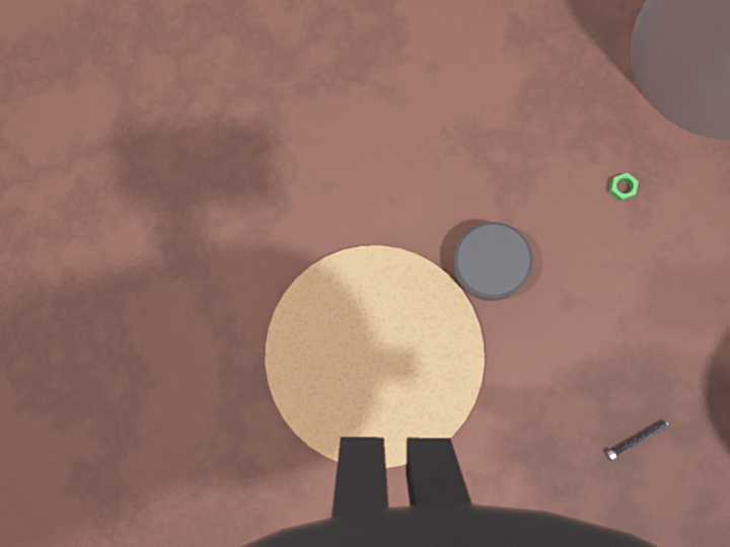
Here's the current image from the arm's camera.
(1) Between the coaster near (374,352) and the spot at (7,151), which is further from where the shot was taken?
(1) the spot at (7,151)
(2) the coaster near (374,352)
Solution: 1
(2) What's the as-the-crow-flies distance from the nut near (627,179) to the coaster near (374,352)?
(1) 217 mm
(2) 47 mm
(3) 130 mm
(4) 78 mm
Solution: 3
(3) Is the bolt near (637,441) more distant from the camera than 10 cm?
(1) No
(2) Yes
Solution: 2
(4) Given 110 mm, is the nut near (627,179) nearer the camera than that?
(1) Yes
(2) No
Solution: 2
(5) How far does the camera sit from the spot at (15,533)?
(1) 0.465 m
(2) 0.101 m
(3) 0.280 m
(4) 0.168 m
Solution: 3
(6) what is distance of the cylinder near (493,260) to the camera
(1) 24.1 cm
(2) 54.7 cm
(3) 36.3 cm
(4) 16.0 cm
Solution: 1
